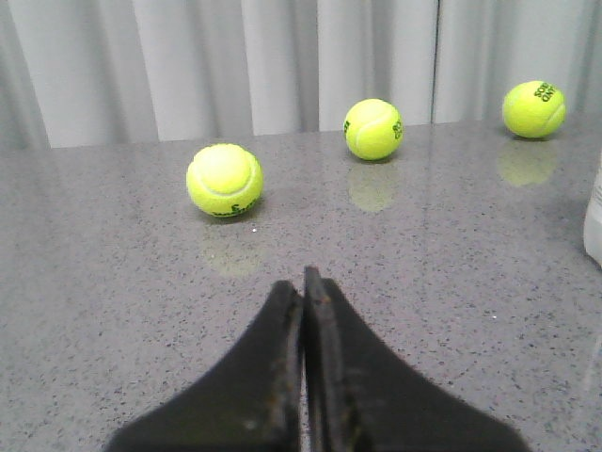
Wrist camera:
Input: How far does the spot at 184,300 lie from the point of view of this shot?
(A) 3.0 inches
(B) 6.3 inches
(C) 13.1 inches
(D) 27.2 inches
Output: (C)
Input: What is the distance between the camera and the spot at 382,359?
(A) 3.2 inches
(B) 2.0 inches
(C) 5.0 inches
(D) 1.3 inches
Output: (A)
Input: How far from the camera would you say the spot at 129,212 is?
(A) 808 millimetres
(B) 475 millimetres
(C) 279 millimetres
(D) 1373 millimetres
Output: (B)
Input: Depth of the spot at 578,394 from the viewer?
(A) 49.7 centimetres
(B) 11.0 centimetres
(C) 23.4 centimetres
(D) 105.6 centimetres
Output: (C)
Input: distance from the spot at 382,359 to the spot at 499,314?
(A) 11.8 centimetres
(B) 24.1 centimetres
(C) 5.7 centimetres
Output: (B)
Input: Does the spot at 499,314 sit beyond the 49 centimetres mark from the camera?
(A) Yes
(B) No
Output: (B)
